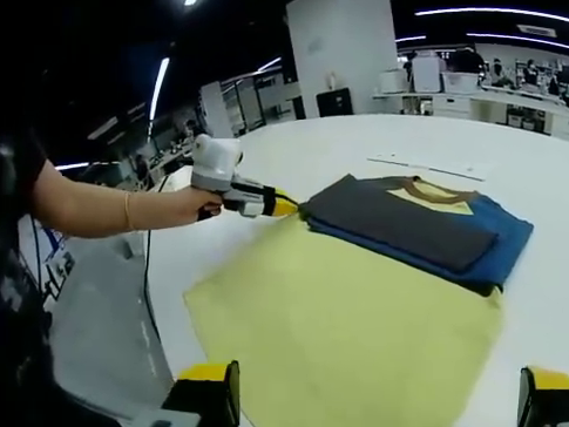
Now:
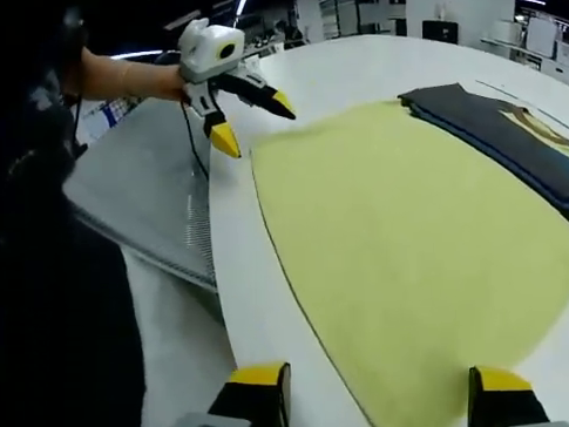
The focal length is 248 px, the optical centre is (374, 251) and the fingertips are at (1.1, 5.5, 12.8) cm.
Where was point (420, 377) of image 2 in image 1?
out of view
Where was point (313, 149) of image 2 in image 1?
[235, 291]
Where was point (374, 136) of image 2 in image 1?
[283, 266]
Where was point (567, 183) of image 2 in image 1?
[462, 251]
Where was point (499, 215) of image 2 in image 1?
[399, 317]
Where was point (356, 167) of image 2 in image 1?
[273, 305]
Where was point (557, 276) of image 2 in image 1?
[463, 352]
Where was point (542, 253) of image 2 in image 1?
[445, 338]
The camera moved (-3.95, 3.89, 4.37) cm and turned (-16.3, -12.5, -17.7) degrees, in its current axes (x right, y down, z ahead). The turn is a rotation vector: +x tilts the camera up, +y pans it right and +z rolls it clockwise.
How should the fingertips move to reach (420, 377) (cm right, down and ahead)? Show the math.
Same point in image 1: out of view, so can't triangulate
Depth by eye ≈ 12.4 cm
Right of the camera ≈ 2.5 cm
Down from the camera ≈ 7.0 cm
Offset = (right, down, depth) - fingertips = (2.5, 7.0, 12.4) - (1.1, 5.5, 12.8) = (1.4, 1.5, -0.4) cm
Between the fingers? maybe
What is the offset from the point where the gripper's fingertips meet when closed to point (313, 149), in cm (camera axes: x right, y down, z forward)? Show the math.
Same point in image 1: (235, 291)
Lens distortion: too large to triangulate
Depth by eye ≈ 26.6 cm
Right of the camera ≈ -7.1 cm
Down from the camera ≈ -12.0 cm
Offset = (right, down, depth) - fingertips = (-7.1, -12.0, 26.6) - (1.1, 5.5, 12.8) = (-8.2, -17.5, 13.8) cm
Between the fingers? no
